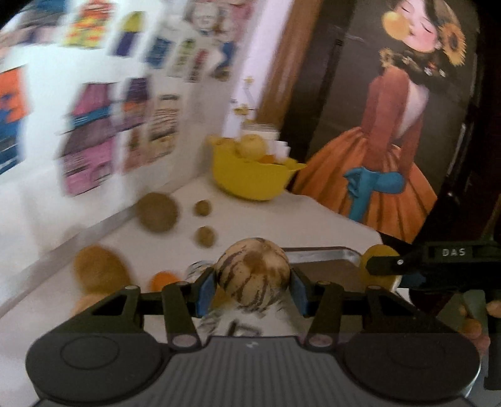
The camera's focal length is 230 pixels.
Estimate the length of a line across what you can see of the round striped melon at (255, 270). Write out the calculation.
Actual size ≈ 4.2 cm
Edges: (233, 298), (276, 245)
Size in pixels = √((276 − 233)² + (298 − 245)²) = 68 px
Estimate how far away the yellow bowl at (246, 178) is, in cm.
48.7
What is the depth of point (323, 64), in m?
0.650
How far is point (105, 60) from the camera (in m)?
0.145
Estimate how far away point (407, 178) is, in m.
0.744
